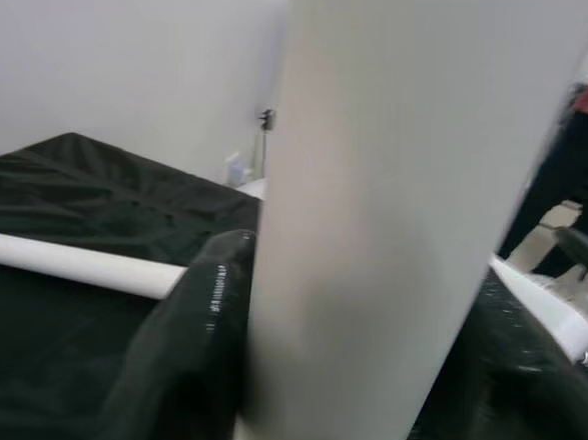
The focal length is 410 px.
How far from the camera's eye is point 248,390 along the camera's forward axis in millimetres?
67

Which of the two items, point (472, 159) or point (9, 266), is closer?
point (472, 159)

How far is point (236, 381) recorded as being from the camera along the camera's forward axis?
0.210 feet

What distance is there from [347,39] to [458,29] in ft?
0.041

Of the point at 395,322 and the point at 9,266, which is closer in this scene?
the point at 395,322

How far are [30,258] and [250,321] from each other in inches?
13.65

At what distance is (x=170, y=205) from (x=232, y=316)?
0.436 metres

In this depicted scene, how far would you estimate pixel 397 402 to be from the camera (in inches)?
2.41

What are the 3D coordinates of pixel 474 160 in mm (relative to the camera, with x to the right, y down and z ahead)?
(24, -8, 54)

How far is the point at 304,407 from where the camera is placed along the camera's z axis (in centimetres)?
6.1

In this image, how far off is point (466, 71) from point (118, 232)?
1.405ft

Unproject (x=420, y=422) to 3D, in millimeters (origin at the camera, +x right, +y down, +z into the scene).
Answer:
(21, 34, 68)

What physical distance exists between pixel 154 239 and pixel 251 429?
380 millimetres

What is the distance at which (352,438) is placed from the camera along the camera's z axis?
0.208ft

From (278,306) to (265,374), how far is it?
13mm

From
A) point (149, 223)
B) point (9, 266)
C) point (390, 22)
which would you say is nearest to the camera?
point (390, 22)

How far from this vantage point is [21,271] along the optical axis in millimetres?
346

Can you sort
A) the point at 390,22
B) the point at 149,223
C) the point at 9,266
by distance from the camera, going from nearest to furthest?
the point at 390,22 < the point at 9,266 < the point at 149,223

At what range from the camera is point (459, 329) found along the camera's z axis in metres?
0.061

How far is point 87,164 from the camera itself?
1.725ft

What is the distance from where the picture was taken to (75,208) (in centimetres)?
44.2

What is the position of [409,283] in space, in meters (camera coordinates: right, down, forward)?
(0.015, 0.008, 0.055)

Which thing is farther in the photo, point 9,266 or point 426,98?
point 9,266
